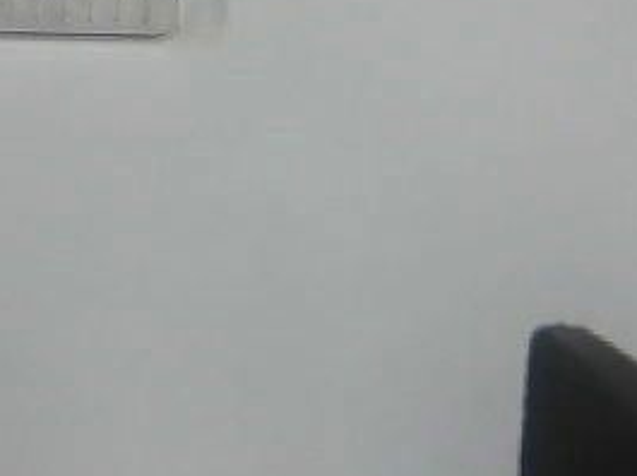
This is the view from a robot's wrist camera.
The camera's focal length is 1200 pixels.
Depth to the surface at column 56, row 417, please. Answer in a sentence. The surface at column 56, row 417 has a depth from the camera of 37.1 centimeters.
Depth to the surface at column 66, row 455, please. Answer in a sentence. The surface at column 66, row 455 has a depth from the camera of 36.5 centimeters.
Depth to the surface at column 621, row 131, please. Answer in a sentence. The surface at column 621, row 131 has a depth from the camera of 46.2 centimeters.
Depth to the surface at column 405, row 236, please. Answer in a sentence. The surface at column 405, row 236 has a depth from the camera of 42.4 centimeters.
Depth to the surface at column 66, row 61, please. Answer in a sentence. The surface at column 66, row 61 has a depth from the camera of 45.3 centimeters.
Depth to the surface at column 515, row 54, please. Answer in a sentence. The surface at column 515, row 54 has a depth from the camera of 47.9 centimeters.
